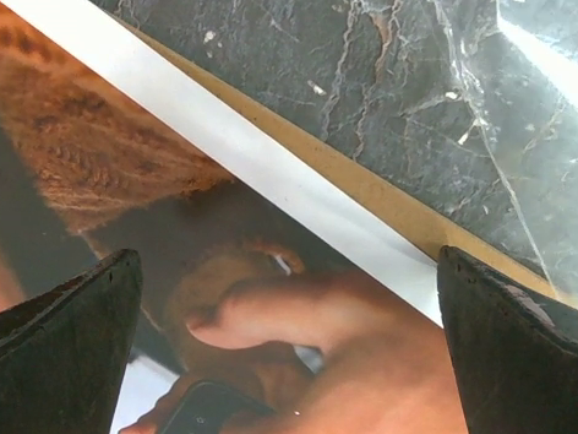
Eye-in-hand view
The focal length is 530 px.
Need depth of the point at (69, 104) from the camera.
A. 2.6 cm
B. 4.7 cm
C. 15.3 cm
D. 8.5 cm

C

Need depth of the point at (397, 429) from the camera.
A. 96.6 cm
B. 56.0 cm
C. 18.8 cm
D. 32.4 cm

C

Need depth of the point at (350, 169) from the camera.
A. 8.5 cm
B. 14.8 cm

B

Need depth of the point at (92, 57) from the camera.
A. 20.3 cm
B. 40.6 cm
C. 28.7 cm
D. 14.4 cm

D

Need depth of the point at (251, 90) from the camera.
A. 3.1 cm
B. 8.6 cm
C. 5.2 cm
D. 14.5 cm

D

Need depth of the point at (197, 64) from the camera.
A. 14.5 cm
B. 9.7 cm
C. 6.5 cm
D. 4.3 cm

A

